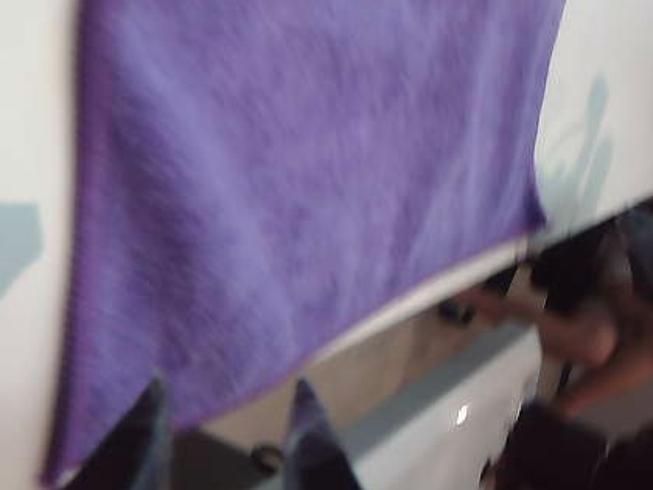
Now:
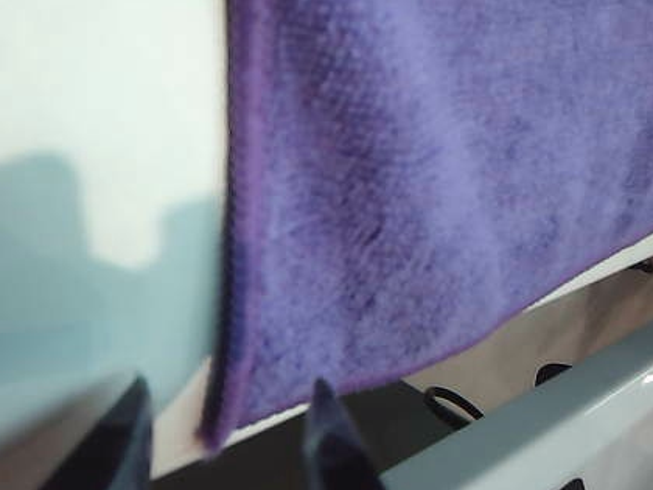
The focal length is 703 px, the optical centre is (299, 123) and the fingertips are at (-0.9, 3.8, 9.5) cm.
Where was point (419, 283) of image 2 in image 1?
[224, 341]
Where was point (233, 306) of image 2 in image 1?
[71, 368]
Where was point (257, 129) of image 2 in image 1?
[95, 233]
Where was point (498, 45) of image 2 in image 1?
[280, 157]
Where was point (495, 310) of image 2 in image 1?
[288, 358]
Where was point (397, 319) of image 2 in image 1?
[207, 371]
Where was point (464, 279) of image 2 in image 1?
[261, 335]
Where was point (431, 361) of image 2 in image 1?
[237, 406]
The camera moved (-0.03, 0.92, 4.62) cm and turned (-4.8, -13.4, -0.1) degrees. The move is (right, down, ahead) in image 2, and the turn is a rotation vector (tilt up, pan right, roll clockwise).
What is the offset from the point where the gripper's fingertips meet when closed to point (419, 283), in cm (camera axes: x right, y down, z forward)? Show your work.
Match in image 1: (224, 341)
Lens distortion: small
With the camera's turn undone = (224, 341) rotated by (4.8, 13.4, 0.1) degrees = (389, 278)
Disparity in x = 389 - 419 = -30 px
Pixels from centre = 389 - 299 = 90 px
Depth = (focal length * move right - pixels from centre * move ahead) / disparity = (703 * (-0.03) - 90 * 4.62) / (-30) = (-21.09 - 415.8) / (-30) = -436.89 / (-30) = 14.6 cm
Right of the camera = (x - centre x) * depth / focal length = (419 - 299) * 14.6 / 703 = 2.5 cm
Down from the camera = (y - centre y) * depth / focal length = (283 - 123) * 14.6 / 703 = 3.3 cm
From the fingertips = (right, down, depth) - fingertips = (2.5, 3.3, 14.6) - (-0.9, 3.8, 9.5) = (3.4, -0.5, 5.1) cm
Between the fingers? no
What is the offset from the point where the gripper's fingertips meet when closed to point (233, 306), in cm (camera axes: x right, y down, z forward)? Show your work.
Match in image 1: (71, 368)
Lens distortion: small, but the parallax is too slight for a reliable depth
Depth ~ 11.7 cm
Right of the camera = (x - centre x) * depth / focal length = (233 - 299) * 11.7 / 703 = -1.1 cm
Down from the camera = (y - centre y) * depth / focal length = (306 - 123) * 11.7 / 703 = 3.0 cm
From the fingertips = (right, down, depth) - fingertips = (-1.1, 3.0, 11.7) - (-0.9, 3.8, 9.5) = (-0.2, -0.8, 2.2) cm
Between the fingers? no
